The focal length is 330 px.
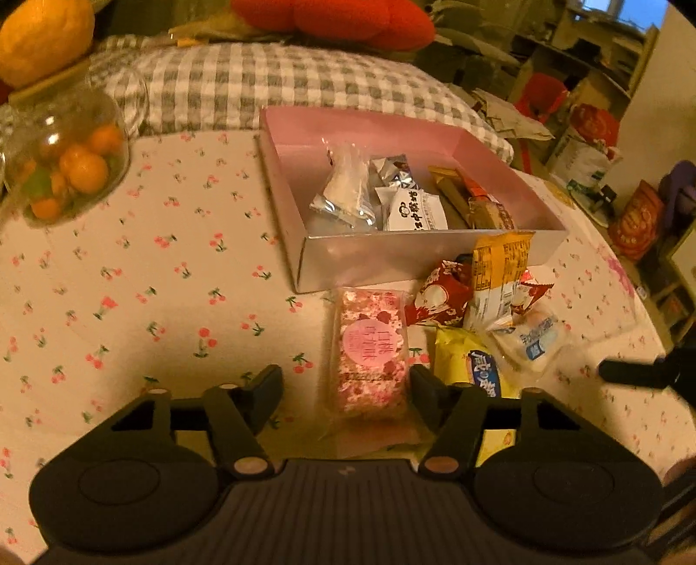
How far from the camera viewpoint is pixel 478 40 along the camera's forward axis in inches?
46.74

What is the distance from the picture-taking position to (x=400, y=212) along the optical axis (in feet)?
0.820

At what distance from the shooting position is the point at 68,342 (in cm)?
14.6

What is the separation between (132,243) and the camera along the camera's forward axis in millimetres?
202

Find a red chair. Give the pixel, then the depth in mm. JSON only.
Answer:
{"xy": [540, 93], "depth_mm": 1072}

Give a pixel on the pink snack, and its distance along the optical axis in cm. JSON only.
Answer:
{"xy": [370, 347], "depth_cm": 16.0}

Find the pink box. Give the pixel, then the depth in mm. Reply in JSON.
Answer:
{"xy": [391, 257], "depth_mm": 199}

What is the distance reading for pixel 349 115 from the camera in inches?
12.15

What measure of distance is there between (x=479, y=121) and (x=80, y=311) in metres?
0.522

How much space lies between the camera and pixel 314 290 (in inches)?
8.01

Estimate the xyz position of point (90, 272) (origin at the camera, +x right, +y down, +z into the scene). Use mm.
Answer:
(-183, -16, 179)

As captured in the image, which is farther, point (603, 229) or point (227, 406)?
point (603, 229)

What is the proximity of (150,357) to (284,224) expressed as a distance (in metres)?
0.122

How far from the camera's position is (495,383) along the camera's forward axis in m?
0.162

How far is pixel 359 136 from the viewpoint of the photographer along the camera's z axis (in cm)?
33.1

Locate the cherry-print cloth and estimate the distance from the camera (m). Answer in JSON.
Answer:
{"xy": [144, 278], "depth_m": 0.187}

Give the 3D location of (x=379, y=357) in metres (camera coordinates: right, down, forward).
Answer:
(0.017, 0.031, 0.157)

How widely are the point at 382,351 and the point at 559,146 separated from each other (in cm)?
185.9

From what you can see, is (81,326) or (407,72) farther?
(407,72)

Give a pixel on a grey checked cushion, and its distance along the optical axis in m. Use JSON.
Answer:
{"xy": [260, 82], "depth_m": 0.305}

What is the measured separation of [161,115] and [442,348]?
36.2 centimetres

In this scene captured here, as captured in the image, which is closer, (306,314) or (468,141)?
(306,314)
